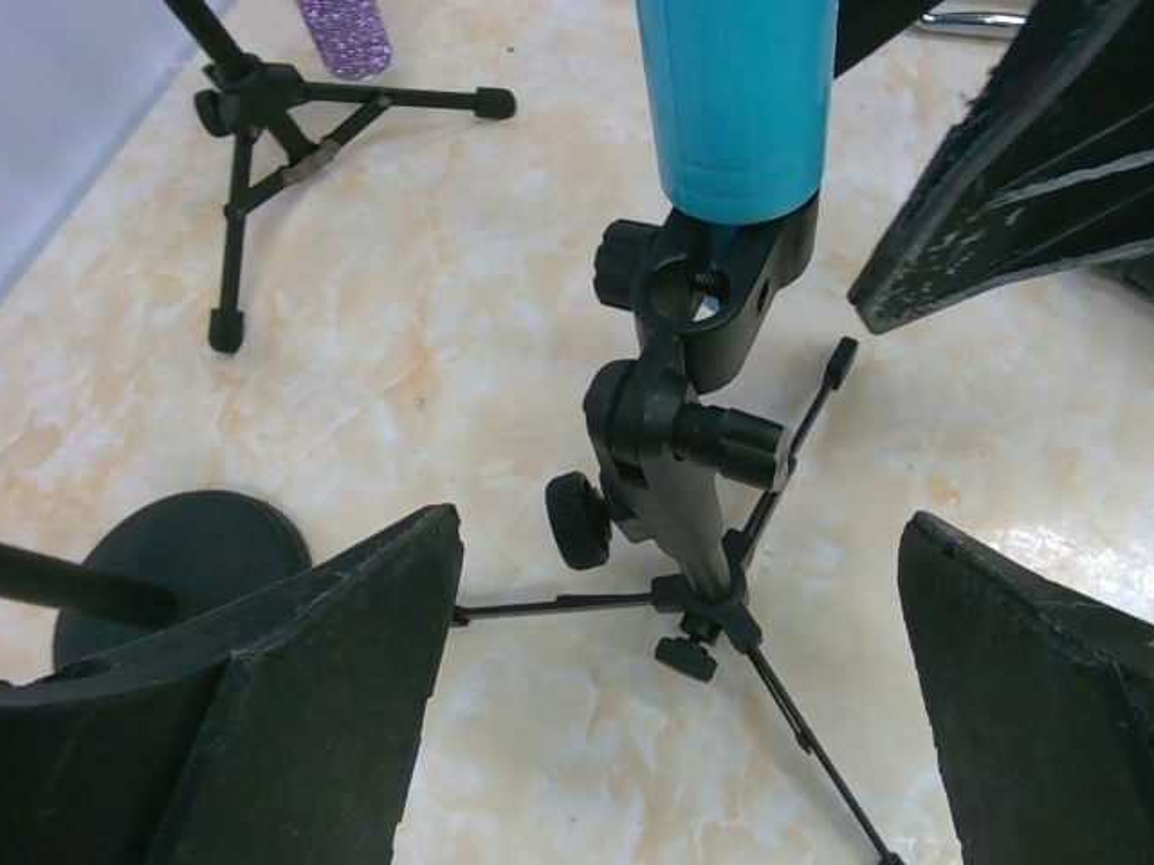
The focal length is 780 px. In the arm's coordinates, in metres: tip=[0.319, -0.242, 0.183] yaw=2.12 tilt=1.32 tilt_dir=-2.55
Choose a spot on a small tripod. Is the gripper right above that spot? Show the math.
Small tripod: pixel (256, 91)
Spot straight below the gripper: (745, 657)
Gap right in the image ≈ -0.212 m
Gap up in the image ≈ 0.254 m
Image right, in the arm's axes = (cos(yaw), sin(yaw)) = (cos(2.12), sin(2.12)) = (-0.522, 0.853)
Image up, in the arm's axes = (-sin(yaw), cos(yaw)) = (-0.853, -0.522)
Move = gap right × image right + gap up × image up = -0.212 × (-0.522, 0.853) + 0.254 × (-0.853, -0.522) = (-0.106, -0.313) m
New position = tip + move = (0.319, -0.242) + (-0.106, -0.313) = (0.213, -0.555) m
Distance to move = √((-0.106)² + (-0.313)²) = 0.330 m
Lined up (within 0.02 m)? 0.330 ≥ 0.02, so no
